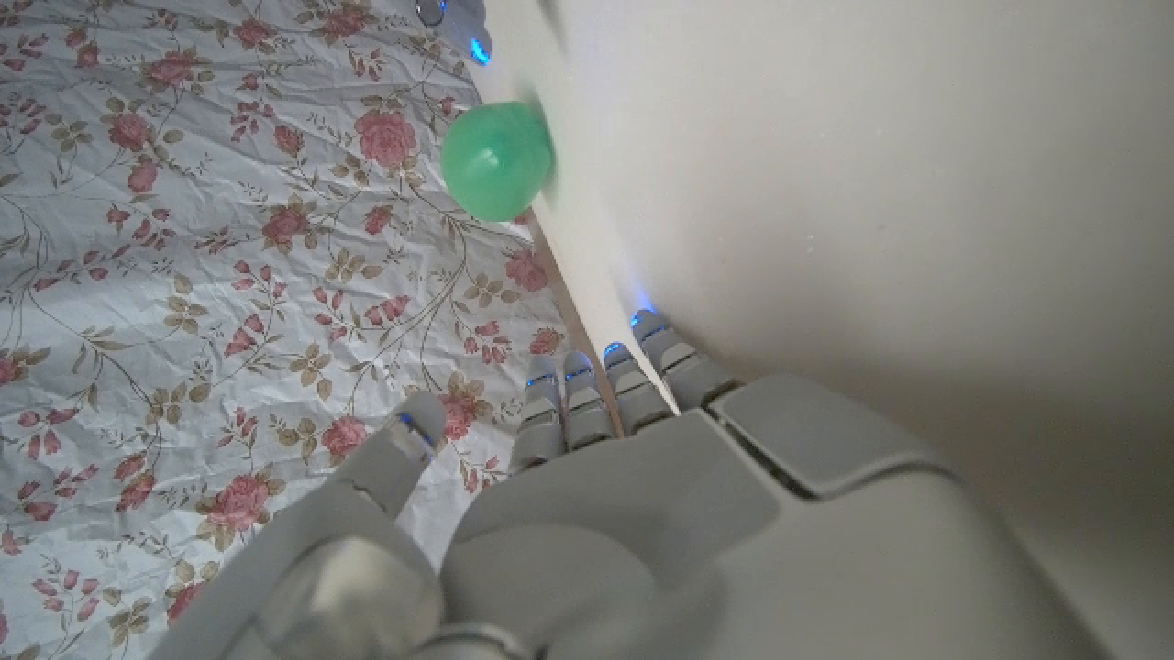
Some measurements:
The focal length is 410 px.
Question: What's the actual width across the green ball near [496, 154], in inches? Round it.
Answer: 3 in.

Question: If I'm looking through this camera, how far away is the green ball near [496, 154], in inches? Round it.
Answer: 10 in.

